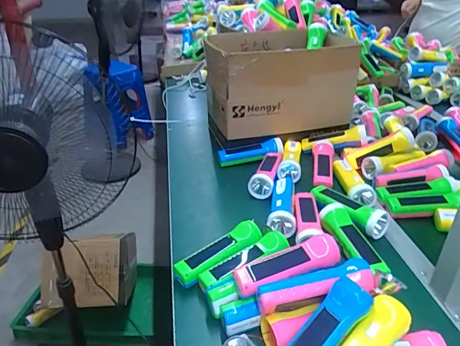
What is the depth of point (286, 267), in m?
0.514
